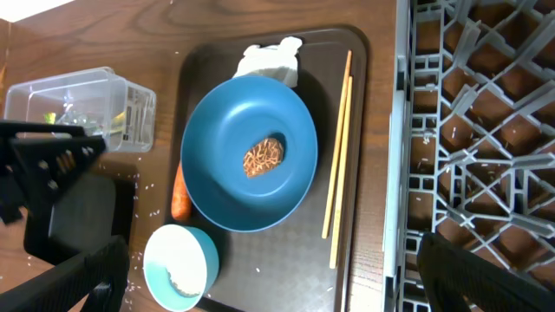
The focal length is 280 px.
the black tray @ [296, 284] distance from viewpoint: 37 cm
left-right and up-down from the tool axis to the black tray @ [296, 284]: 3 cm right, then 24 cm down
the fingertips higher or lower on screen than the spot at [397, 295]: higher
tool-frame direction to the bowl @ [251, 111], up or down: down
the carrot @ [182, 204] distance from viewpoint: 43 cm
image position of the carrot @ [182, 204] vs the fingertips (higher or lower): higher
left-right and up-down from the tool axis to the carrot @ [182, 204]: 14 cm left, then 18 cm down
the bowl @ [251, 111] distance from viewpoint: 41 cm
